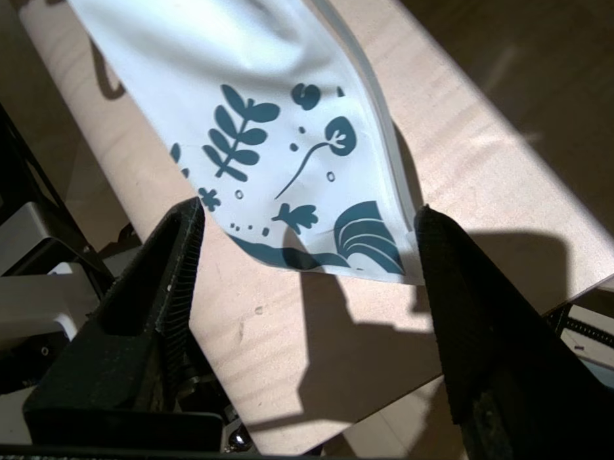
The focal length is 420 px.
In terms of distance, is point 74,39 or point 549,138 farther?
point 74,39

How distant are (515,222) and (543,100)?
0.055 meters

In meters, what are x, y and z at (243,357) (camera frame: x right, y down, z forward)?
(-0.033, 0.065, 0.213)

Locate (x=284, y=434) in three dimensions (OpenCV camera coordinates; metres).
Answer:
(-0.011, 0.098, 0.201)

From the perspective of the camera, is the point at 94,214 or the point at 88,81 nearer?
the point at 88,81

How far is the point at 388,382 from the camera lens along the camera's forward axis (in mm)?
191

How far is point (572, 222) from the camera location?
7.08 inches

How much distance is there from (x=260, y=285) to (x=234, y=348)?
0.035 metres

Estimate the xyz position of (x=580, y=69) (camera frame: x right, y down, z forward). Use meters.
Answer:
(0.115, -0.068, 0.187)

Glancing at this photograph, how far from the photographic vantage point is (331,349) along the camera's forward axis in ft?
0.658

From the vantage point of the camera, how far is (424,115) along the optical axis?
20.5 cm

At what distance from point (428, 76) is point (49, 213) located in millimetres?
460

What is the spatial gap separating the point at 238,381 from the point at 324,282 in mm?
67

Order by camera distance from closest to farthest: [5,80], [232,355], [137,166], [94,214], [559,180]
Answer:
[559,180]
[232,355]
[137,166]
[94,214]
[5,80]

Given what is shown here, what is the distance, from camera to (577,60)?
188 millimetres

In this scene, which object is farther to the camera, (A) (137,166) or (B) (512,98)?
(A) (137,166)

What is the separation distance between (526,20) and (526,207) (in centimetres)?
8.5

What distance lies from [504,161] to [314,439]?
15.3 centimetres

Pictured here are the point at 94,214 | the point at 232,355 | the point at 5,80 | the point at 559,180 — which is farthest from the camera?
the point at 5,80

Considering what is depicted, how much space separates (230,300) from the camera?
22.0 centimetres

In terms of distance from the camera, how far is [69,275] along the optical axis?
17.49 inches

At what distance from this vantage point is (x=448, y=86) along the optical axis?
0.203 meters

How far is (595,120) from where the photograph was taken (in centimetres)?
18.2
